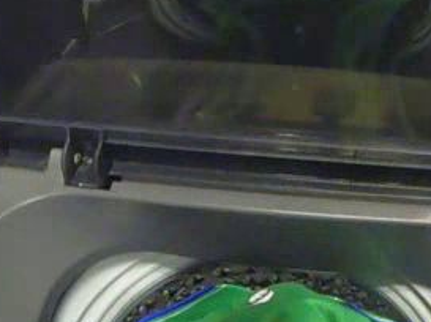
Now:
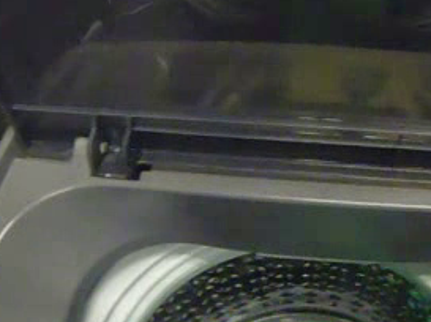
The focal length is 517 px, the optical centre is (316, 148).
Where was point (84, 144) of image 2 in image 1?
[58, 155]
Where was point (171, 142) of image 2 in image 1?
[141, 155]
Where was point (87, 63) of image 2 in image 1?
[63, 79]
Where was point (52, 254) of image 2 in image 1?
[27, 260]
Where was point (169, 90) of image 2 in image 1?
[141, 105]
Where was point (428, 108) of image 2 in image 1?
[385, 125]
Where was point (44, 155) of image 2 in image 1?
[21, 164]
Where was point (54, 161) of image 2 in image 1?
[30, 171]
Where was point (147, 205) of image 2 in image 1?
[118, 215]
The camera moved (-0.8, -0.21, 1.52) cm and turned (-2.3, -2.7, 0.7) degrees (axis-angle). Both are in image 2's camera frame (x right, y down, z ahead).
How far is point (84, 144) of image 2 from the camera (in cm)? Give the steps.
Match in image 1: (58, 155)
Lens distortion: too large to triangulate
Depth: about 27.4 cm
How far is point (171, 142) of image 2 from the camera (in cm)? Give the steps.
Match in image 1: (141, 155)
Lens distortion: too large to triangulate
Depth: about 27.5 cm
